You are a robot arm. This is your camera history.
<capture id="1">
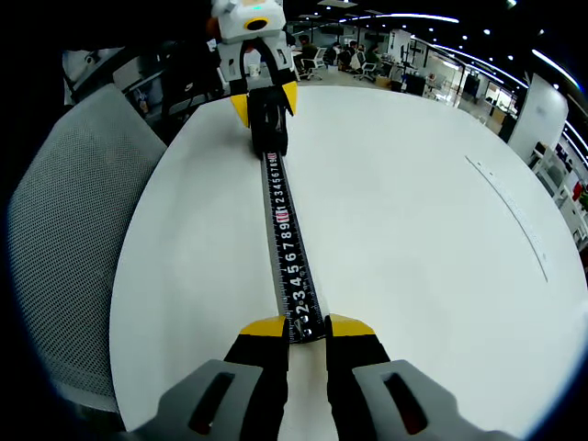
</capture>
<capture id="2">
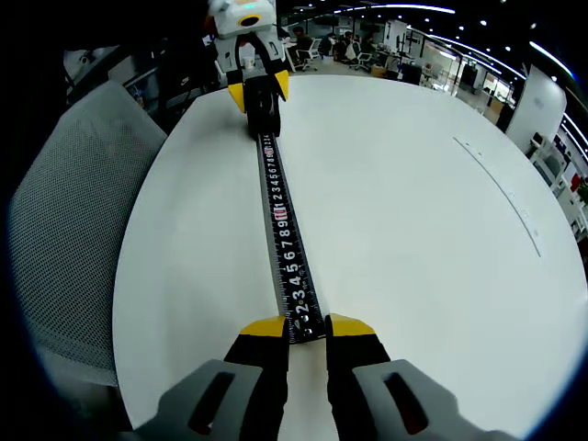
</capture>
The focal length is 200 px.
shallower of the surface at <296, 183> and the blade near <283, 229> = the blade near <283, 229>
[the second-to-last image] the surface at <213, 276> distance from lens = 14.6 centimeters
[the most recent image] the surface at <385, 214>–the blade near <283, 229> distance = 9.8 centimeters
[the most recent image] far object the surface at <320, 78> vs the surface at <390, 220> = the surface at <320, 78>
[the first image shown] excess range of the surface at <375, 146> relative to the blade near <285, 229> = 10.1 centimeters
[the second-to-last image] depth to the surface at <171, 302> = 12.9 centimeters
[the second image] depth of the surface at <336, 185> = 19.7 centimeters
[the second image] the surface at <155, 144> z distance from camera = 28.5 centimeters
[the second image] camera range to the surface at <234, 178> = 20.9 centimeters
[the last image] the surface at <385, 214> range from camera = 17.5 centimeters
